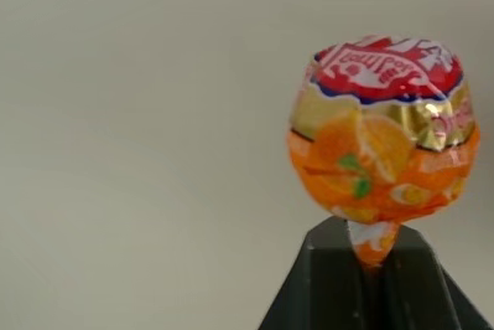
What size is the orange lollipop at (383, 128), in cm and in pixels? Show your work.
Actual size: about 3.2 cm
Endpoints: (307, 190), (461, 65)
Apparent size = sqrt((461 - 307)^2 + (190 - 65)^2) = 198 px
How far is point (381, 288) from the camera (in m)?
0.073
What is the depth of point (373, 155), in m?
0.069
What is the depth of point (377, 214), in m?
0.072
